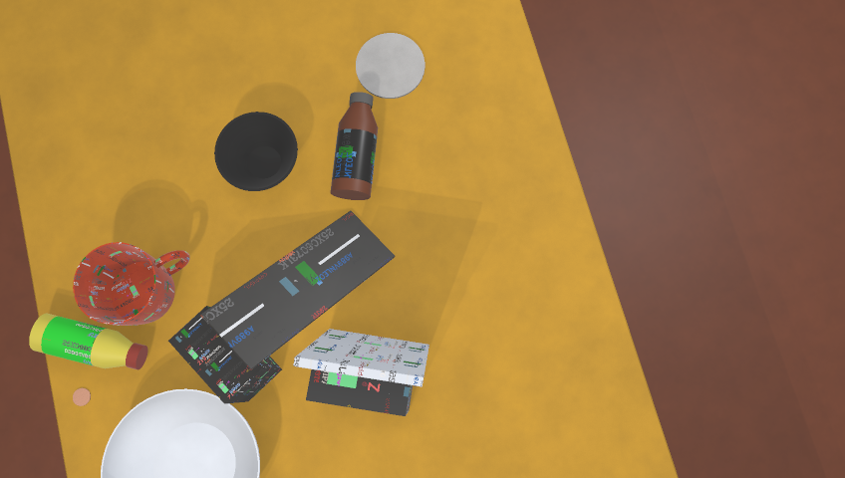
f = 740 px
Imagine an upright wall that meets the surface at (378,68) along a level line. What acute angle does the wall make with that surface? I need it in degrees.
90 degrees

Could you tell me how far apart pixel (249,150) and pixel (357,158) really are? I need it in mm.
153 millimetres

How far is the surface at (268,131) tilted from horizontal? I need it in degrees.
60 degrees

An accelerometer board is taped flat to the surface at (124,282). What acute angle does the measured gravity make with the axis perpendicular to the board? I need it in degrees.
0 degrees

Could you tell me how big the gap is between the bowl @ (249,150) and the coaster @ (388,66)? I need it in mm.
122 millimetres

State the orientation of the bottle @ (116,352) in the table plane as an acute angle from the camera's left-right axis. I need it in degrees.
14 degrees

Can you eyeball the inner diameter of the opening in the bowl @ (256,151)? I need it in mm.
96 millimetres

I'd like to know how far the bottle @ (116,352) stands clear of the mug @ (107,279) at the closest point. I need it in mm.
10 millimetres

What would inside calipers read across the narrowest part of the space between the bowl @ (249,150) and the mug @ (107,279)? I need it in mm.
97 millimetres

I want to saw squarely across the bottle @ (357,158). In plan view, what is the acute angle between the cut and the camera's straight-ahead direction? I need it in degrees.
85 degrees

